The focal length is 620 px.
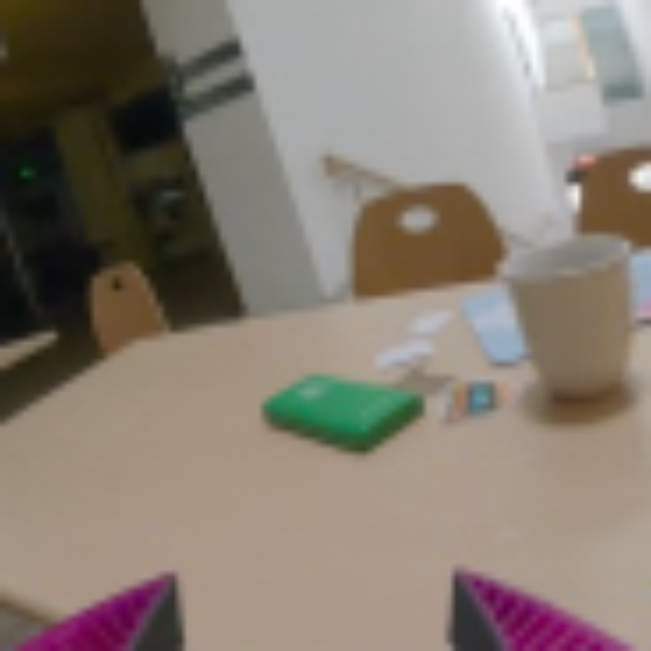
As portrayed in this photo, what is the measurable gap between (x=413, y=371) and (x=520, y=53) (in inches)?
230.81

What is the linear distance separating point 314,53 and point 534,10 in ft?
8.860

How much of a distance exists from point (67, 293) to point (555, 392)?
307.83 inches

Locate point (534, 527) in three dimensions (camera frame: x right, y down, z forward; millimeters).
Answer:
(105, 100, 287)

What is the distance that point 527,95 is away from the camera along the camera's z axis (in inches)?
219.95

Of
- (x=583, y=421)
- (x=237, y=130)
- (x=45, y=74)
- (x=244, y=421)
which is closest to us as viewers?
(x=583, y=421)

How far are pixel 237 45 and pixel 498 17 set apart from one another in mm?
3287

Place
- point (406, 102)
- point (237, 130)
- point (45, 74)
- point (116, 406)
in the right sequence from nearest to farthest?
point (116, 406)
point (237, 130)
point (406, 102)
point (45, 74)

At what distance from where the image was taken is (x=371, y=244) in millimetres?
1330

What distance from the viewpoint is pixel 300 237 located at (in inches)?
146.22

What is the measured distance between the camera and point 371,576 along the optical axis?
291mm

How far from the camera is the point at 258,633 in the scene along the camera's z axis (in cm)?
27.2

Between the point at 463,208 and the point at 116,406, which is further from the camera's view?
the point at 463,208

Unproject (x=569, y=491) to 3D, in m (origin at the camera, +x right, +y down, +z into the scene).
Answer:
(0.131, 0.087, 0.304)

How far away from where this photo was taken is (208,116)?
3.629 meters

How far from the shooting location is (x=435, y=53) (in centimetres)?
512.9

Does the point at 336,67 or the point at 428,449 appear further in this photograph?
the point at 336,67

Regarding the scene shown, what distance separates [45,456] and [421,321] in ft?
1.420

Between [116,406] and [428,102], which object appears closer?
[116,406]

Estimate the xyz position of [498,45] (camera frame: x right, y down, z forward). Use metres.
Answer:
(1.689, -2.730, 5.438)

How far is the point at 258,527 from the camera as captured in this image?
367mm

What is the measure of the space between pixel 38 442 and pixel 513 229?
549.8cm

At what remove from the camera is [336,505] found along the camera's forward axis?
36.6cm
